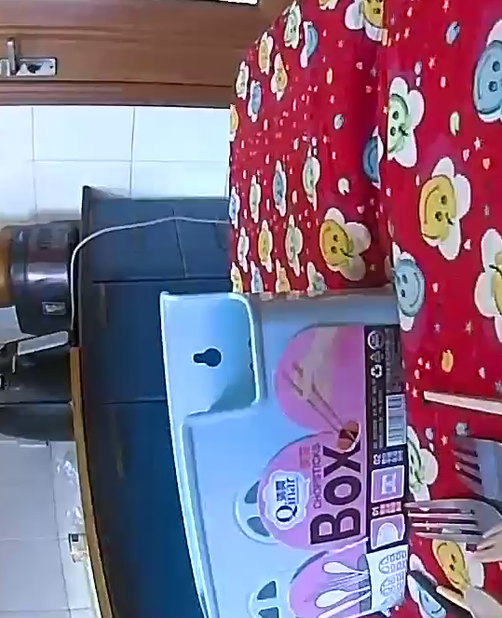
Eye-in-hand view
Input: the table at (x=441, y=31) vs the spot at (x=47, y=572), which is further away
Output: The spot at (x=47, y=572)
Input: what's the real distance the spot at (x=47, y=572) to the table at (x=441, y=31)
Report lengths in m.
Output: Roughly 1.45 meters
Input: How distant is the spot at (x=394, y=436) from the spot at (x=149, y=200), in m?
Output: Roughly 1.49 meters
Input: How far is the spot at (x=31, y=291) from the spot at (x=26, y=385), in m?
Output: Roughly 0.31 meters
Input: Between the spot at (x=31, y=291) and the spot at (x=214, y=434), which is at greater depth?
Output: The spot at (x=31, y=291)
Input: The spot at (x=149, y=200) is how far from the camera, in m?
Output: Roughly 1.67 meters
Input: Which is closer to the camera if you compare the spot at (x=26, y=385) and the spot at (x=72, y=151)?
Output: The spot at (x=26, y=385)
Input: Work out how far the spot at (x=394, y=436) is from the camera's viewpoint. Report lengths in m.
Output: Roughly 0.27 meters
